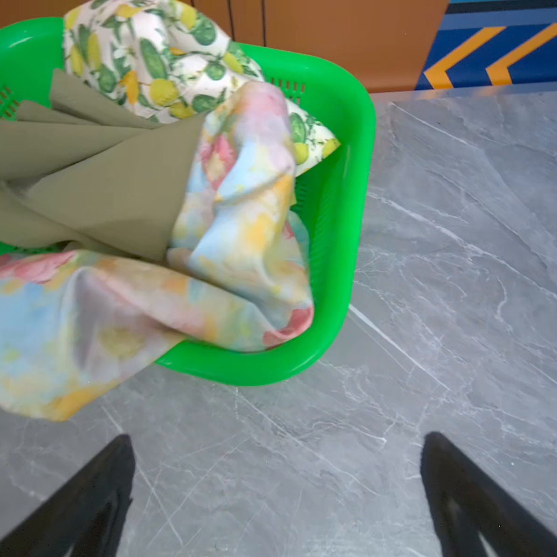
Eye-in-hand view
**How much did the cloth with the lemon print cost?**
I can't tell its price from the photo.

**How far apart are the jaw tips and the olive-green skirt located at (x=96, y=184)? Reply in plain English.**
From the end effector fingertips to the olive-green skirt located at (x=96, y=184) it is 22.6 cm.

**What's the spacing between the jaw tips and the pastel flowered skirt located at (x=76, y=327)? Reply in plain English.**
The pastel flowered skirt located at (x=76, y=327) is located 12.2 cm from the end effector's fingertips.

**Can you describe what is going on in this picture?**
A plastic basket holding several pieces of fabric sits on a marble-look surface, with some of the cloth hanging over its edge. One piece is plain, one has a lemon print and one has a soft pastel pattern. Two dark gripper fingers show at the bottom corners.

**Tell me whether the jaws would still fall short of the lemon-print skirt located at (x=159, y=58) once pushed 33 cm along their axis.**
No.

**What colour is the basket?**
Bright green

